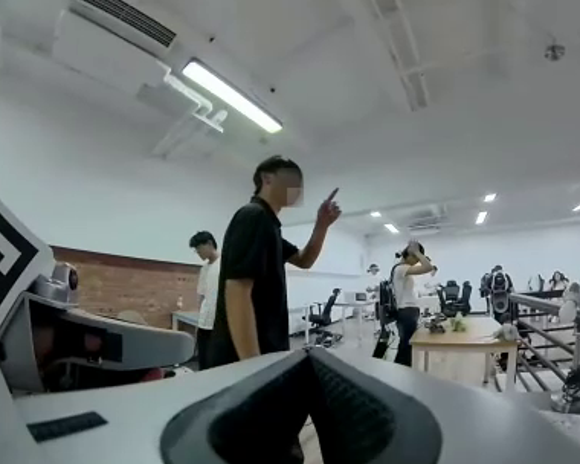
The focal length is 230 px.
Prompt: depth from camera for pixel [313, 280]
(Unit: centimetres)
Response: About 523 centimetres

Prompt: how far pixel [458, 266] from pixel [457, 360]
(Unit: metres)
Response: About 3.72 metres

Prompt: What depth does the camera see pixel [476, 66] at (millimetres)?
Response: About 1813 millimetres

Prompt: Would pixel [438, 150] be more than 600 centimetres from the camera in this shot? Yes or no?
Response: No

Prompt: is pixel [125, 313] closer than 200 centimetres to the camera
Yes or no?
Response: No

